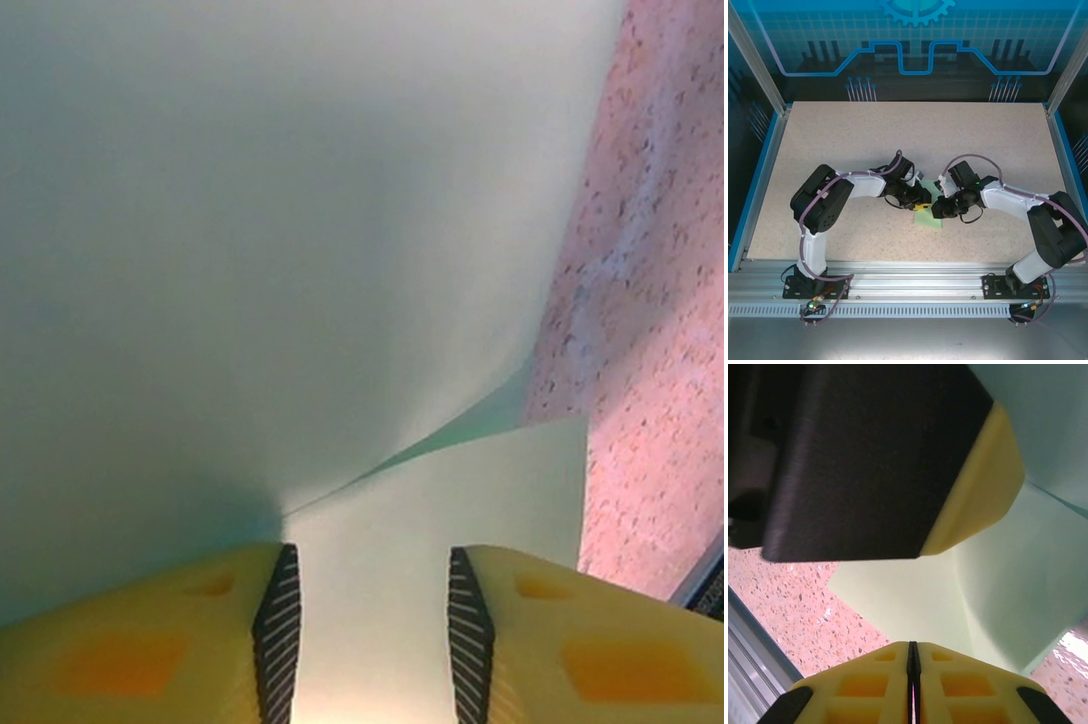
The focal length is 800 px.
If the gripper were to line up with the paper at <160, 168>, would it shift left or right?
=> The answer is left.
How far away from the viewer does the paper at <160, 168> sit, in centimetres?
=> I'd estimate 6.3cm.
